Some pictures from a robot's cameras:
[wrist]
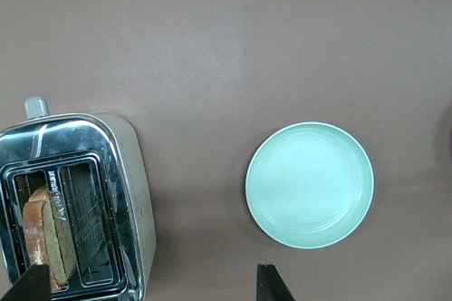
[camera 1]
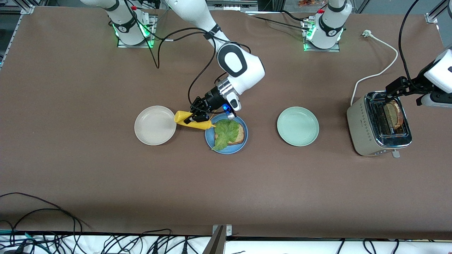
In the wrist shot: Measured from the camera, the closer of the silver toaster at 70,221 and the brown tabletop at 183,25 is the silver toaster.
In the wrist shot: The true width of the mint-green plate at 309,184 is 20.0 centimeters.
